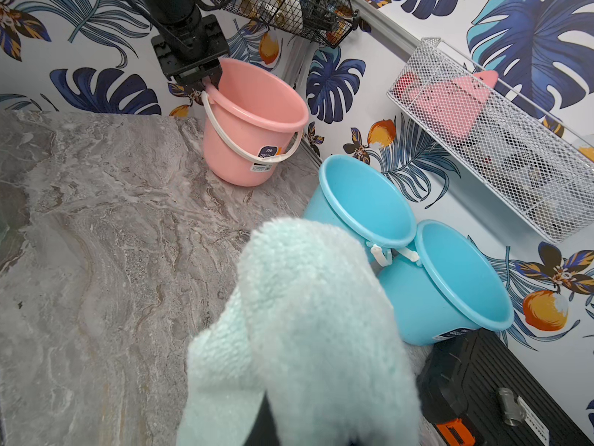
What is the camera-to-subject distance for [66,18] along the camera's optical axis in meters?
0.480

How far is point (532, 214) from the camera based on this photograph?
15.89 inches

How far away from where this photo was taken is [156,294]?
397 millimetres

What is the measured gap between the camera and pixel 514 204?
0.416 m

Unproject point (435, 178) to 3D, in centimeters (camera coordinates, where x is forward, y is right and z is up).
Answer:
(61.7, 34.9, 10.4)

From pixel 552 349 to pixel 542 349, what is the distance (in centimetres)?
1.6

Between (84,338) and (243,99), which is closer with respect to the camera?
(84,338)

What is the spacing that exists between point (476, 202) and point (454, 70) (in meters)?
0.273

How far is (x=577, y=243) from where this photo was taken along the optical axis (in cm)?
46.0

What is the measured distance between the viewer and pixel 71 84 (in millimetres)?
560

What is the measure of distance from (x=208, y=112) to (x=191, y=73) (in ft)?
0.264

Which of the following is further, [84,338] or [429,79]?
[429,79]

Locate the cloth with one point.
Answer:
[303,309]

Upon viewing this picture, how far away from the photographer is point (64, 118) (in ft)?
1.718

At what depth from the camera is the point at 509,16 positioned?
451 millimetres

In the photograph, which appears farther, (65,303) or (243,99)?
(243,99)

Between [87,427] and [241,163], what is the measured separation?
0.417m

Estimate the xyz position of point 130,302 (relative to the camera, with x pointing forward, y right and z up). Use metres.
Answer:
(0.373, -0.245, -0.109)
